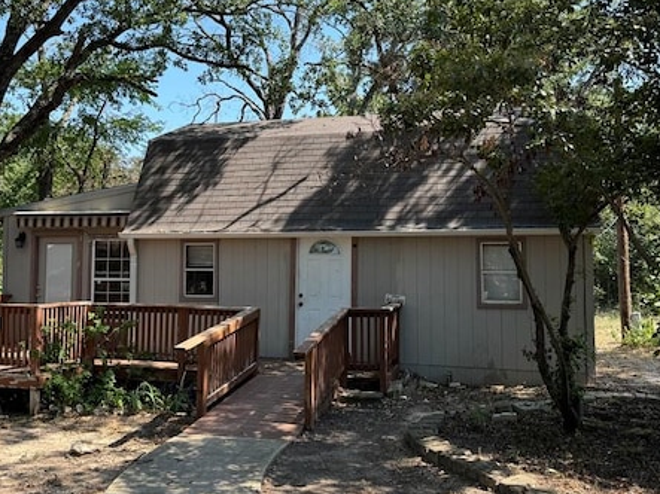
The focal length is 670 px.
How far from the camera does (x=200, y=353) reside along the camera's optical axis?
7.81 meters

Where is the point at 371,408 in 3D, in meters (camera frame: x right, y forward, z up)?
(0.53, 8.75, -2.08)

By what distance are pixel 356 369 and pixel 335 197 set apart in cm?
332

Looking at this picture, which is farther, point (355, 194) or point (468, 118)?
point (355, 194)

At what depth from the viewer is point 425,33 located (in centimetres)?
862

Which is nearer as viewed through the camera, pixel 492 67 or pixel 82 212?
pixel 492 67

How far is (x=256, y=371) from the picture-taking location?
988 cm

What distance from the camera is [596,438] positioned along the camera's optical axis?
6.80m

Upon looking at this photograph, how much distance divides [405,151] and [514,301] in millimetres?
4437

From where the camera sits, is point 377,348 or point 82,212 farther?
point 82,212

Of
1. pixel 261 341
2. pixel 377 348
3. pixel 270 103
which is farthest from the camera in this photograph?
pixel 270 103

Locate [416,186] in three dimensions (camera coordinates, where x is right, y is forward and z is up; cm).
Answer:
(146, 1142, 102)

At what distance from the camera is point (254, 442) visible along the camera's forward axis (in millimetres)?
6926

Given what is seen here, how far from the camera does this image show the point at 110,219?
12.6m

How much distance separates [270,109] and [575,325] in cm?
1319

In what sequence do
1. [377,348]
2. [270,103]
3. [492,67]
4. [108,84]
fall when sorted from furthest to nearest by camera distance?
[270,103] → [108,84] → [377,348] → [492,67]

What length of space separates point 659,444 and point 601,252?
77.7 ft

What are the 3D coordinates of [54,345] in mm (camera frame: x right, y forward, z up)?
(-3739, 9037, -1343)

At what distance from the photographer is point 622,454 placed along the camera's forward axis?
6.27m

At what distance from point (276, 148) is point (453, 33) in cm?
626

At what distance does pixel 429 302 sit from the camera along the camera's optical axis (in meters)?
10.9

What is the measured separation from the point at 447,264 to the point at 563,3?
4.86 metres

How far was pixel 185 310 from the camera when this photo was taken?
9.53m
